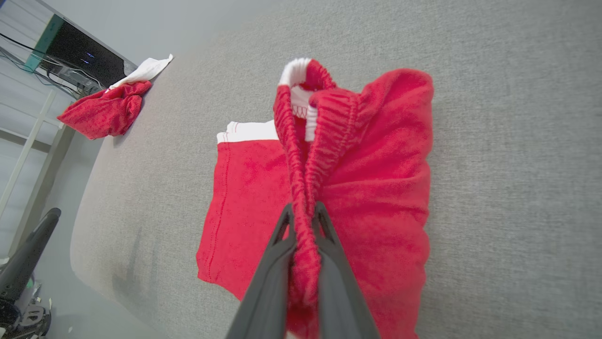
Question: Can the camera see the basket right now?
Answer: no

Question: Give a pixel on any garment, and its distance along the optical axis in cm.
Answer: <244, 188>, 21.6 cm

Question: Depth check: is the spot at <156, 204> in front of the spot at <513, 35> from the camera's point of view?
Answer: no

